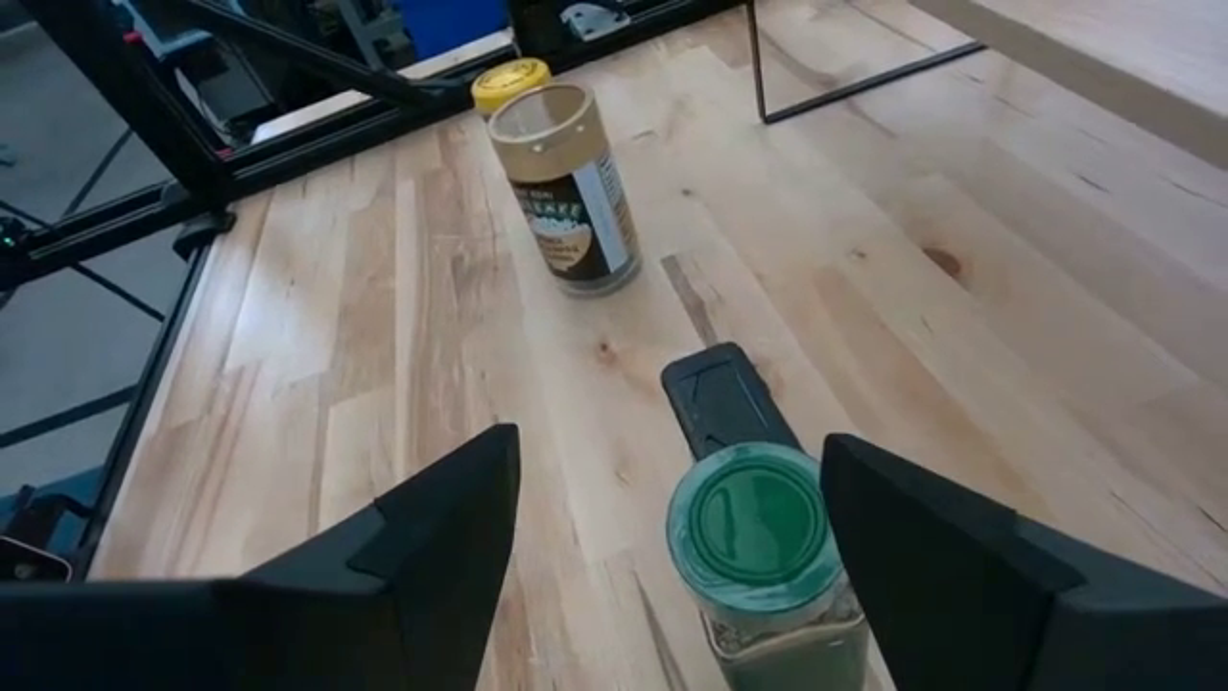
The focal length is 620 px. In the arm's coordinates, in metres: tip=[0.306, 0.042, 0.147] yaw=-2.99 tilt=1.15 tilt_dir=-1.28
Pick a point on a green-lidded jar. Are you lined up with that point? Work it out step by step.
Green-lidded jar: at (755, 538)
Going straight down, the gripper lands at: (727, 575)
Error right in the picture ≈ 0.008 m
Error up in the picture ≈ 0.008 m
Picture right, in the arm's axes = (cos(yaw), sin(yaw)) = (cos(-2.99), sin(-2.99)) = (-0.989, -0.151)
Picture up, in the arm's axes = (-sin(yaw), cos(yaw)) = (0.151, -0.989)
Move = error right × picture right + error up × picture up = 0.008 × (-0.989, -0.151) + 0.008 × (0.151, -0.989) = (-0.007, -0.009) m
Goal = tip + move = (0.306, 0.042) + (-0.007, -0.009) = (0.299, 0.033) m
Length of the move = √((-0.007)² + (-0.009)²) = 0.011 m
Lined up (within 0.02 m)? 0.011 < 0.02, so yes
